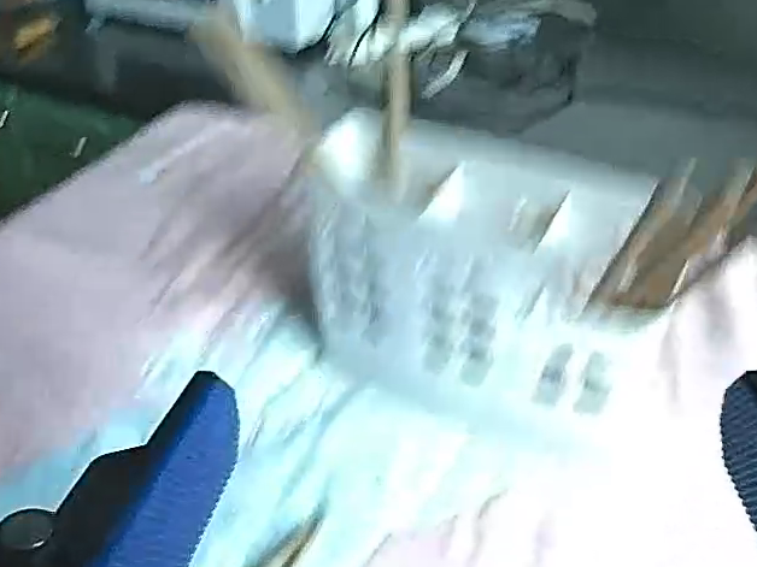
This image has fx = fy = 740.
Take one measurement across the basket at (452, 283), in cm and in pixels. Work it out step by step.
True span ~ 15.0 cm
Opposite edges: (456, 412), (506, 141)
Apparent span = sqrt((506 - 456)**2 + (412 - 141)**2) = 276 px
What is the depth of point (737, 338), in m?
0.472
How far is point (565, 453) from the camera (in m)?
0.383
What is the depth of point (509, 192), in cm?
39.0
